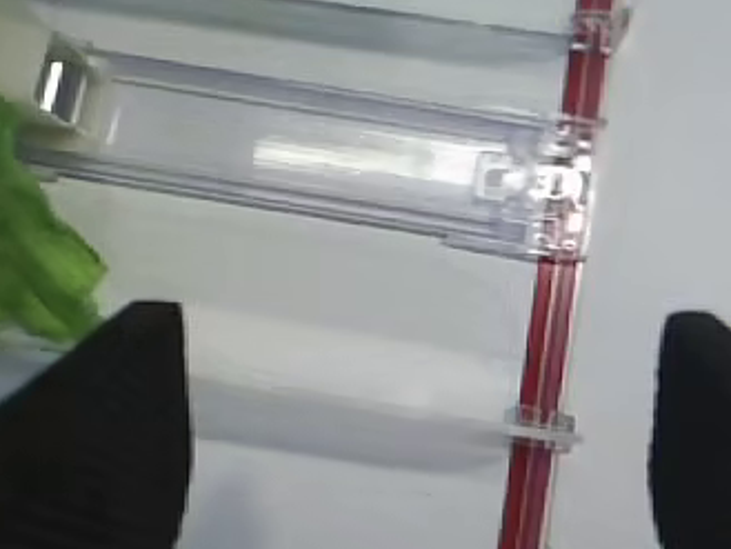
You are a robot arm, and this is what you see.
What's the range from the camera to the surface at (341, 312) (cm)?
About 28.4 cm.
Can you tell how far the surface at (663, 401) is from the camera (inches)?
Depth: 4.7 in.
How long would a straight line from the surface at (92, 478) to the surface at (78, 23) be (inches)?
Close to 8.9 in.
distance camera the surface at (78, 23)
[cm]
It's about 29.7 cm away.
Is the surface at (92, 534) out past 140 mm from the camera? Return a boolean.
false
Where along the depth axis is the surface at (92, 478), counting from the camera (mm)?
Roughly 96 mm from the viewpoint.
